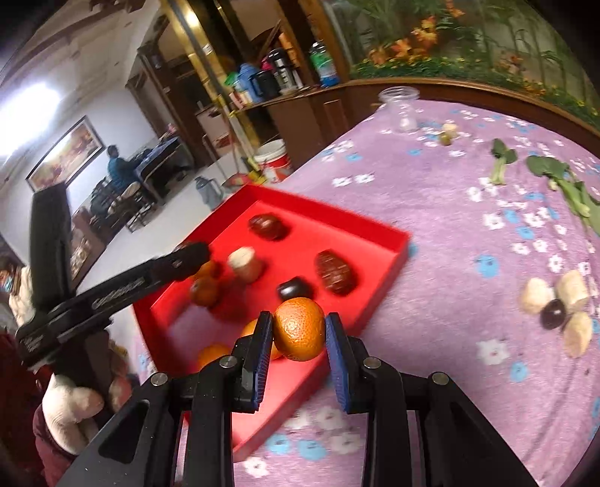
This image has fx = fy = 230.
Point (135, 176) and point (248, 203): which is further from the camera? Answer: point (135, 176)
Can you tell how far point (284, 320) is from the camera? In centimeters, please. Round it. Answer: 12
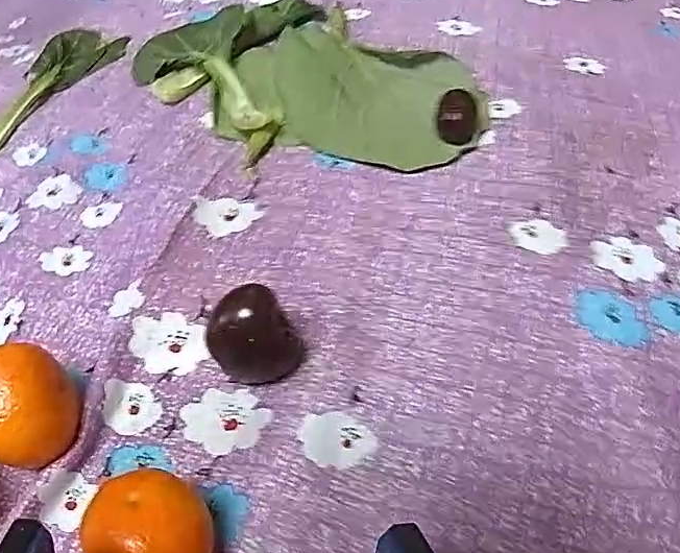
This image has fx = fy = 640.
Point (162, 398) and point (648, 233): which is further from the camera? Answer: point (648, 233)
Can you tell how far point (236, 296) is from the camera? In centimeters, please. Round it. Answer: 18
